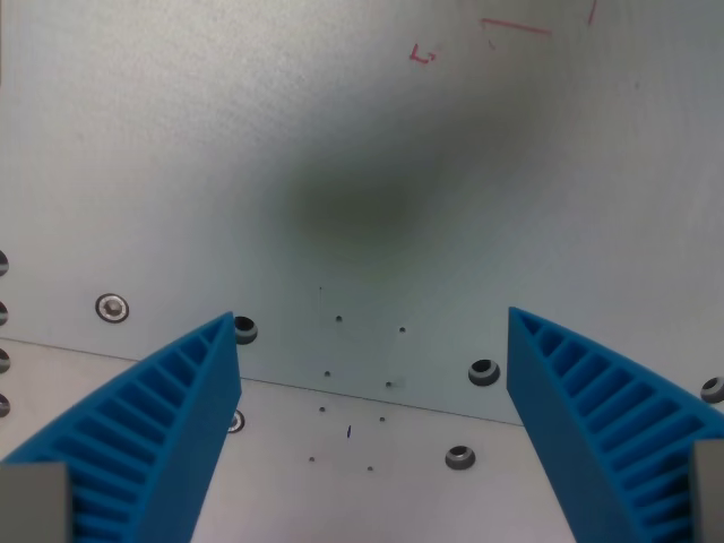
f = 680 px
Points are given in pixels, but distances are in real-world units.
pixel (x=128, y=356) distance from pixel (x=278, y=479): 134 millimeters.
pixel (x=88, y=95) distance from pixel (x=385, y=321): 209 millimeters.
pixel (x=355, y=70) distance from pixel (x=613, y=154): 148 millimeters.
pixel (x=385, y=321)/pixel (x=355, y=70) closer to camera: Pixel (x=355, y=70).
